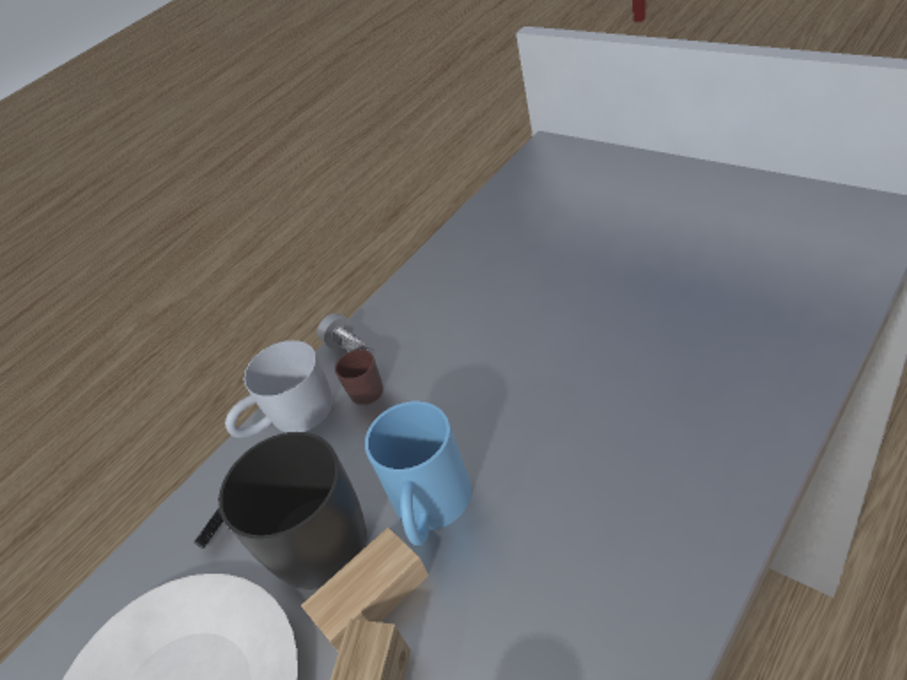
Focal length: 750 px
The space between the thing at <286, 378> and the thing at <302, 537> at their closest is 8 centimeters.
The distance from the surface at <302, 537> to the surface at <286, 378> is 26 centimeters.
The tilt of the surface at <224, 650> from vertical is 90°.
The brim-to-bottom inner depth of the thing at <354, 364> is 4 centimeters.
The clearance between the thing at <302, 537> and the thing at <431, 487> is 2 centimeters.
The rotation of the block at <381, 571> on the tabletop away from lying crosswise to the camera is 42°.
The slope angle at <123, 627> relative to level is 25°.
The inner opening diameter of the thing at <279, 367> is 7 centimeters.
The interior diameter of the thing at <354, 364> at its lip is 4 centimeters.
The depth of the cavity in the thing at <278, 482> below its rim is 9 centimeters.
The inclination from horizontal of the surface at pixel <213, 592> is 26°.
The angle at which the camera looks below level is 44°.
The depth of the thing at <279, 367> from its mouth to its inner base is 6 centimeters.
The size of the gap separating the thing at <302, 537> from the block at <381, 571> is 1 centimeter.
